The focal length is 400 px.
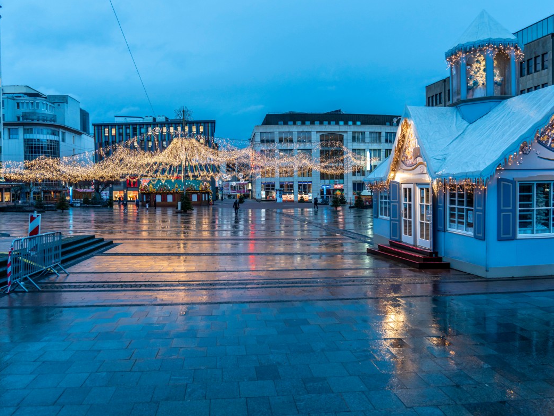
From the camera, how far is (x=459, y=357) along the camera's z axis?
18.5ft

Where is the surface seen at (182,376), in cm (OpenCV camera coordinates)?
(-120, 214, 508)

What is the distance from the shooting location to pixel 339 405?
14.5 feet

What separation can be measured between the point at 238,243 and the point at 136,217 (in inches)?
866

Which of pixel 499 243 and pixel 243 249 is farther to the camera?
pixel 243 249

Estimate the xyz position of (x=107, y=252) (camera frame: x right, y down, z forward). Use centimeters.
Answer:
(-674, 175, 1573)

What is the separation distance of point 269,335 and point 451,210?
8.11 m

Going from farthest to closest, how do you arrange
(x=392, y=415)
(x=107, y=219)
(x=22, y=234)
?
(x=107, y=219) > (x=22, y=234) > (x=392, y=415)

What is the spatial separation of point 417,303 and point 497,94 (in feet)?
30.3

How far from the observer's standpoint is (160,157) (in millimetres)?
41272

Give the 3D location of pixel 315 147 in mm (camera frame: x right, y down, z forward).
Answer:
(7037, -11008, 71577)

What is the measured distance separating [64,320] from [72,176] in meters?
57.5

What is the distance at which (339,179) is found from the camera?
7832cm

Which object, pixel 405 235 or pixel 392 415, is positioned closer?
pixel 392 415

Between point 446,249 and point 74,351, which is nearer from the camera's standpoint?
point 74,351

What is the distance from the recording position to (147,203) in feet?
168

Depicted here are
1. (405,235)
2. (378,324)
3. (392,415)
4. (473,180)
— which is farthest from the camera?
(405,235)

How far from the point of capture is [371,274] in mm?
11415

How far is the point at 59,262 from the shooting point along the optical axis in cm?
1175

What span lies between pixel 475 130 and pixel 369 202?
42.2 m

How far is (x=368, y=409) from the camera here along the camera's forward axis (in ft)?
14.2

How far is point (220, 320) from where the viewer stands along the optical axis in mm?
7275

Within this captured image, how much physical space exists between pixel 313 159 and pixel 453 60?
2028 inches
